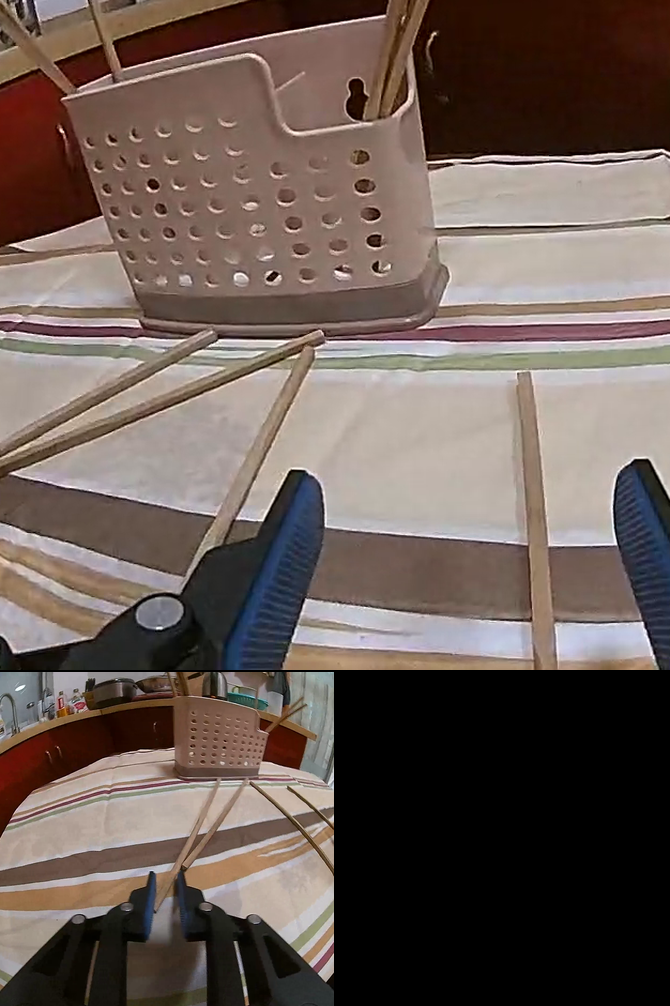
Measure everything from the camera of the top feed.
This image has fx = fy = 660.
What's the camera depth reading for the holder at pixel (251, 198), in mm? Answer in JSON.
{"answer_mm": 310}
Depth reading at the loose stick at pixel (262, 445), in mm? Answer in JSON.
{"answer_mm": 275}
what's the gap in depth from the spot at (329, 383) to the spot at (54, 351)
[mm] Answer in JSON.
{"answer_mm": 94}
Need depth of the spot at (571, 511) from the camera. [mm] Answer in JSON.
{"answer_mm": 206}
